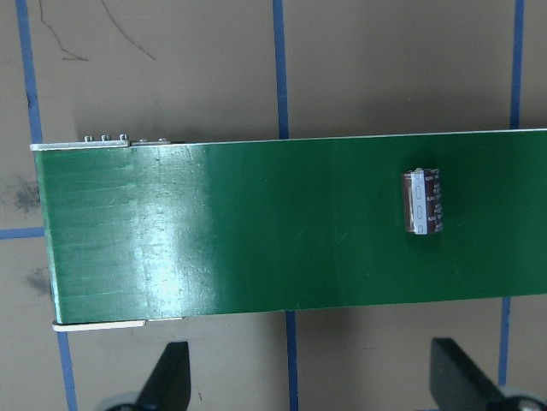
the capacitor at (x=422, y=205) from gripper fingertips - 21 cm.
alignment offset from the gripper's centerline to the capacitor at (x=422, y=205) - Right 11 cm; up 4 cm.
